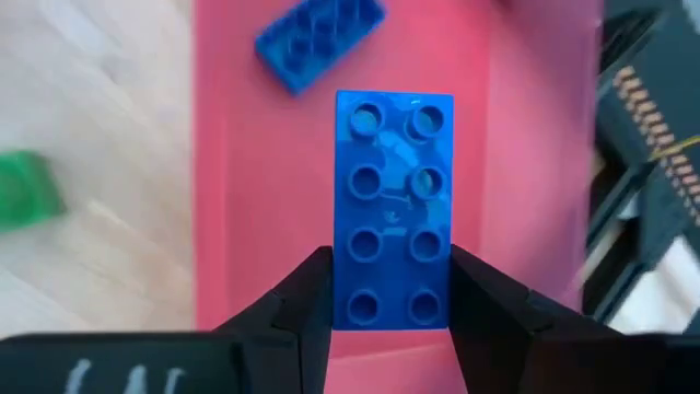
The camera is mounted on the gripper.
narrower than 3 in, the blue eight-stud block at 391,208? Return a boolean.
True
Looking at this picture, how long is the blue eight-stud block at 391,208? Answer in inches. Digits only.
2.4
I want to know how far the blue eight-stud block at 391,208 is from the camera. Answer in inches. Digits only.
3.6
